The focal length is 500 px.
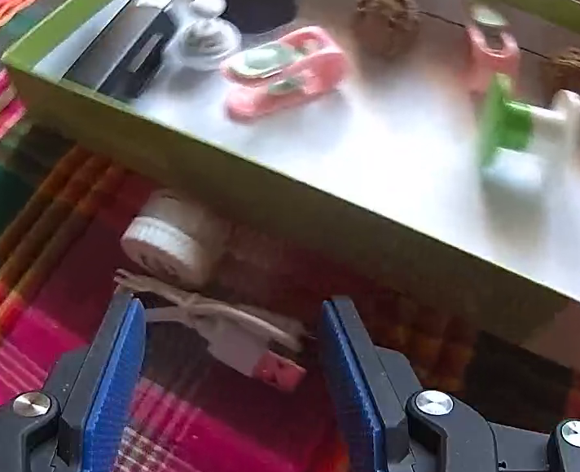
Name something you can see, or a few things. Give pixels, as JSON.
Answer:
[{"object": "cable", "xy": [230, 331]}]

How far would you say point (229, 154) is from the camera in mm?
130

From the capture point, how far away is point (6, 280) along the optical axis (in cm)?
15.0

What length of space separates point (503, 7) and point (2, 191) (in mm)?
228

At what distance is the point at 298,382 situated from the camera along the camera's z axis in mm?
136

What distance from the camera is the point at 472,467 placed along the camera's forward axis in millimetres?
68

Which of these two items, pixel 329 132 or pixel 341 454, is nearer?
pixel 341 454

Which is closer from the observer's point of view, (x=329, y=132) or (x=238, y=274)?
(x=238, y=274)

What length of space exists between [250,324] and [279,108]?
0.090 metres

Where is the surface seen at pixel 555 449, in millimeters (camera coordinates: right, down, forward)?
(46, 37, 72)

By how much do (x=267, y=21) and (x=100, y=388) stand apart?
0.171m

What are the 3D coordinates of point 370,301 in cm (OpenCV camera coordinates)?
(2.4, 2.0, 14.8)

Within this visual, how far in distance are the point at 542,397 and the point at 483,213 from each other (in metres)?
0.065

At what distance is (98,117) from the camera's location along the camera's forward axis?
0.493ft

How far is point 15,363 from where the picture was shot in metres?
0.135

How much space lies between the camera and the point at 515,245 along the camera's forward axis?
156 mm

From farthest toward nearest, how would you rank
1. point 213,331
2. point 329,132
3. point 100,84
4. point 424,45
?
point 424,45 > point 329,132 > point 100,84 > point 213,331

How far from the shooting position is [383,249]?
131 millimetres
